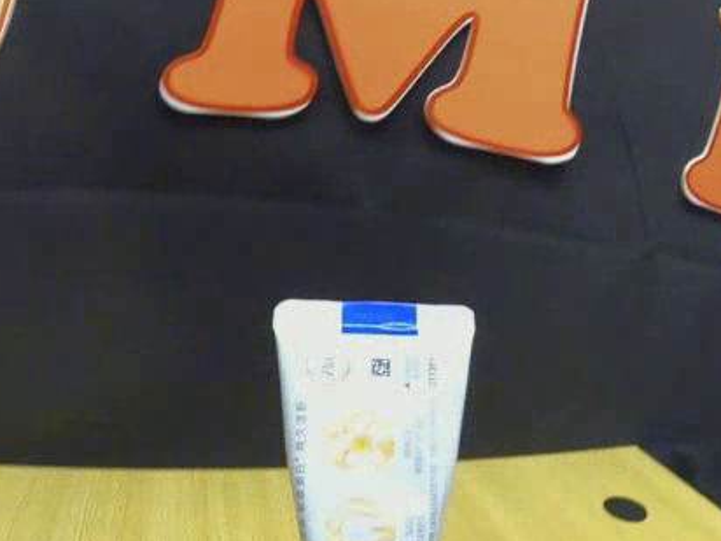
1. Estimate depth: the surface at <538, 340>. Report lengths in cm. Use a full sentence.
The distance between the lens and the surface at <538, 340> is 60.6cm.
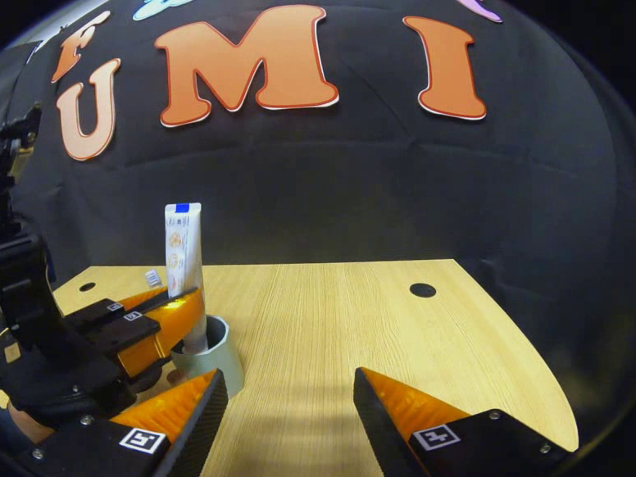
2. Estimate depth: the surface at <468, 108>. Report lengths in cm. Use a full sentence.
The distance between the lens and the surface at <468, 108> is 40.1cm.
